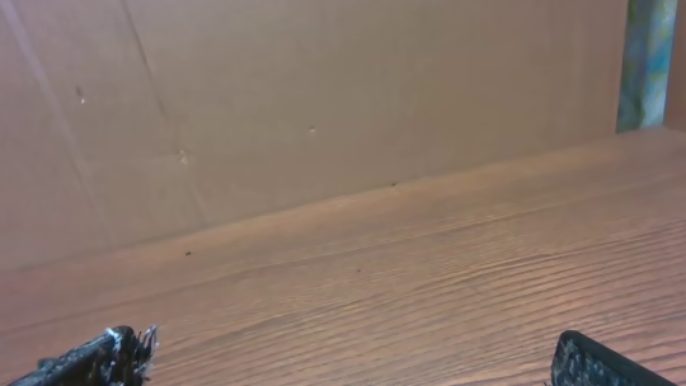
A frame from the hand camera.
Which is at a greater distance from the camera, the spot at pixel x=242, y=109 or the spot at pixel x=144, y=304?
The spot at pixel x=242, y=109
Could you tell me how far apart the brown wall at x=332, y=86 and the spot at pixel x=534, y=344 really are? Measure in millimetres.
418 millimeters
The spot at pixel x=154, y=198 is further than the spot at pixel x=534, y=344 by how much? Measure in millimetres.
312 millimeters
camera to the brown wall at x=332, y=86 distance pls
Measure in millimetres.
588 millimeters
Estimate, in the real 3D scene, the distance from the spot at pixel x=295, y=205 to the spot at pixel x=399, y=17. Measure in millimetres.
312 millimeters
